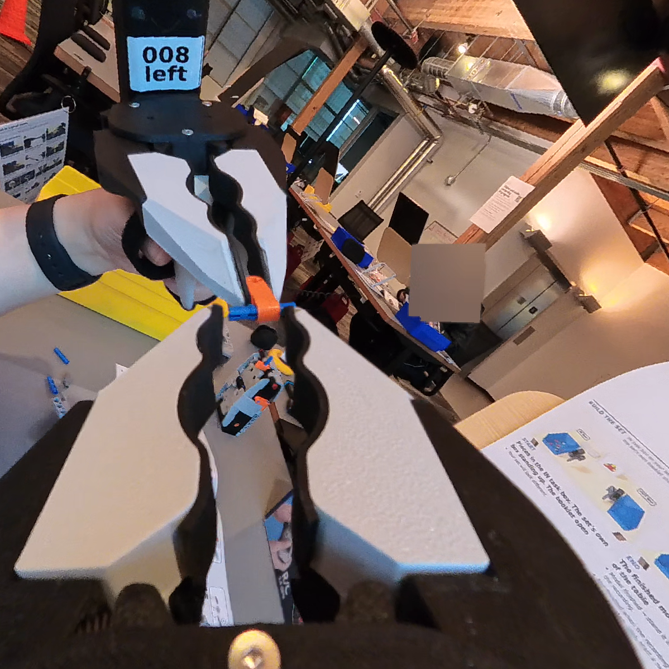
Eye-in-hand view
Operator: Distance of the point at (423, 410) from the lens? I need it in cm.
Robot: Along the camera's viewing axis, the point at (423, 410) is 9.6 centimetres out.
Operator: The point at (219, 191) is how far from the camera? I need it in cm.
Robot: Measured from the camera, the point at (219, 191) is 20.9 centimetres away.
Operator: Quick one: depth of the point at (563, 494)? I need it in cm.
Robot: The point at (563, 494) appears at a camera distance of 48.8 centimetres.
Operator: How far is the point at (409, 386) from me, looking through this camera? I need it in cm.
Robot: The point at (409, 386) sits 355.2 centimetres from the camera.
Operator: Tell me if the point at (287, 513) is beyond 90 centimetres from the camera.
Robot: no
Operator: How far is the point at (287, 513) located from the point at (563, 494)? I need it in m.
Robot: The segment joining the point at (287, 513) and the point at (563, 494) has a length of 0.286 metres.
